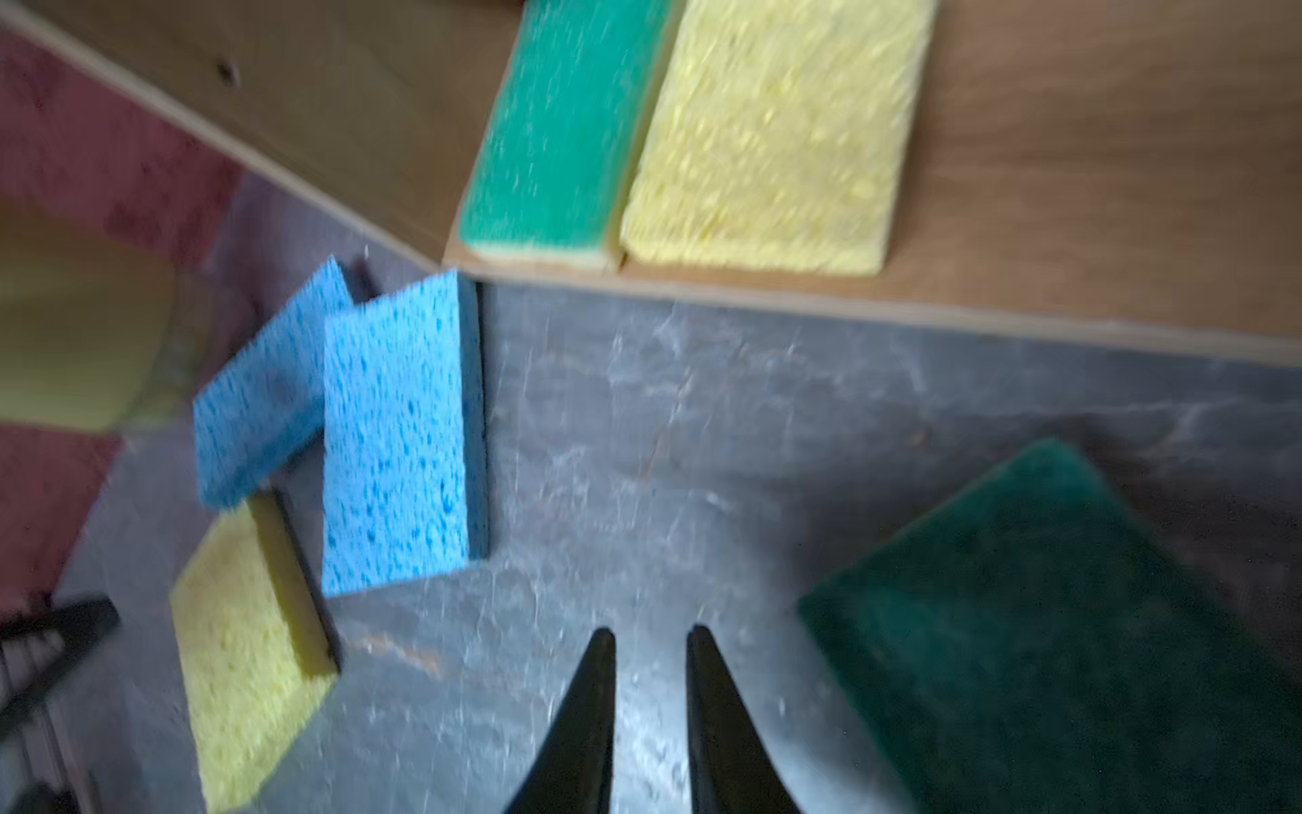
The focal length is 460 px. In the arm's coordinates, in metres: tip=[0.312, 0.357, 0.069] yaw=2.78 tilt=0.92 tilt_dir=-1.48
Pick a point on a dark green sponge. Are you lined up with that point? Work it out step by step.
Dark green sponge: at (1056, 618)
Where the gripper would land, going straight down: (722, 628)
Error right in the image ~ 0.077 m
Error up in the image ~ 0.007 m
Image right, in the arm's axes = (cos(yaw), sin(yaw)) = (cos(2.78), sin(2.78)) = (-0.935, 0.354)
Image up, in the arm's axes = (-sin(yaw), cos(yaw)) = (-0.354, -0.935)
Move = error right * image right + error up * image up = 0.077 * (-0.935, 0.354) + 0.007 * (-0.354, -0.935) = (-0.074, 0.021) m
Target = tip + move = (0.312, 0.357) + (-0.074, 0.021) = (0.238, 0.378) m
Distance to move = sqrt((-0.074)**2 + 0.021**2) = 0.077 m
Lined up (within 0.02 m)? 0.077 >= 0.02, so no
